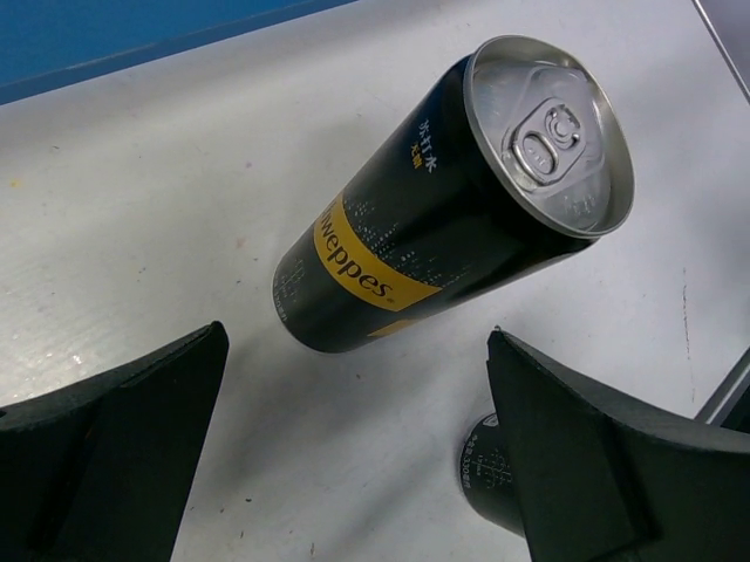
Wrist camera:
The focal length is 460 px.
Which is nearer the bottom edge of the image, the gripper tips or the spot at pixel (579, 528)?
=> The spot at pixel (579, 528).
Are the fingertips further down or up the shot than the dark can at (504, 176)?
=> Down.
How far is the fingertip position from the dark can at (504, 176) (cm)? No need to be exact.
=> Approximately 8 centimetres.
